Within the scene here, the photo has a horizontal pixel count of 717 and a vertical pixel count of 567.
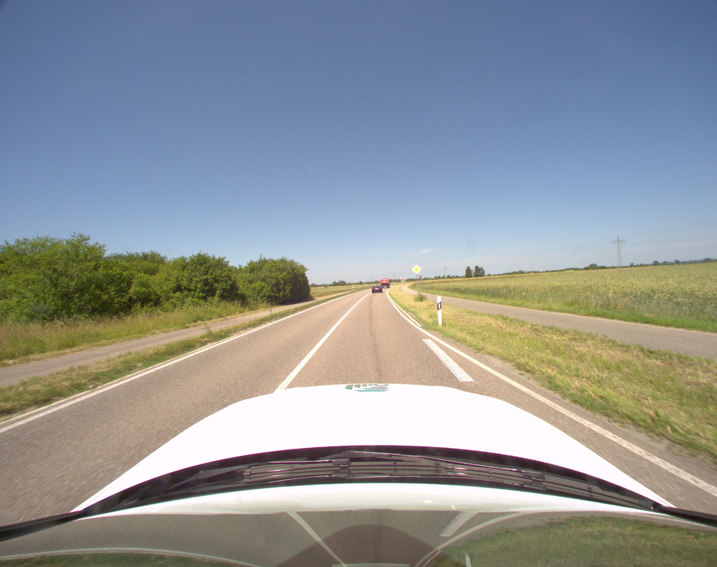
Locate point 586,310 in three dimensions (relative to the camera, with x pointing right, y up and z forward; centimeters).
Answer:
(902, -113, 1085)

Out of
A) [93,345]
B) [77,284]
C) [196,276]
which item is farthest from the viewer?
[196,276]

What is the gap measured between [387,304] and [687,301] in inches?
563

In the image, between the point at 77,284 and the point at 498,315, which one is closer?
the point at 498,315

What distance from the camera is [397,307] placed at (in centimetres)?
1727

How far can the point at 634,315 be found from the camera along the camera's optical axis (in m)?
8.85

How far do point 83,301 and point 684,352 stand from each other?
80.3ft

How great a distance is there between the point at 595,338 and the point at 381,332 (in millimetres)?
5443

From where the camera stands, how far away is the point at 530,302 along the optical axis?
15170mm

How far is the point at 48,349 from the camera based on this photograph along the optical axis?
403 inches

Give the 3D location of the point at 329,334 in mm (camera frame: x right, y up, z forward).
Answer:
(-1076, -1607, 8408)

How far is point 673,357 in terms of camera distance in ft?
15.9

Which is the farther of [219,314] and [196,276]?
[196,276]

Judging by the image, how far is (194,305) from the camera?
21.1 metres

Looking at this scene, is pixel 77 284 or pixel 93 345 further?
pixel 77 284

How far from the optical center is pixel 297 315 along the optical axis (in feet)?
45.6

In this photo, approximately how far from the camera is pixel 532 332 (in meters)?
7.87

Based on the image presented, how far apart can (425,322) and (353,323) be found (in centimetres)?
286

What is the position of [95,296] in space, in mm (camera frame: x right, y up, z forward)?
(-16118, -883, 16139)

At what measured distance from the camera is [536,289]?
17015 millimetres

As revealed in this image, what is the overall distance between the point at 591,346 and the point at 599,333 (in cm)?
102

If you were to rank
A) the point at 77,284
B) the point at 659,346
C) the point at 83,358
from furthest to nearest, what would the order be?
the point at 77,284 → the point at 83,358 → the point at 659,346

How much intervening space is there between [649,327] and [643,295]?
180 inches
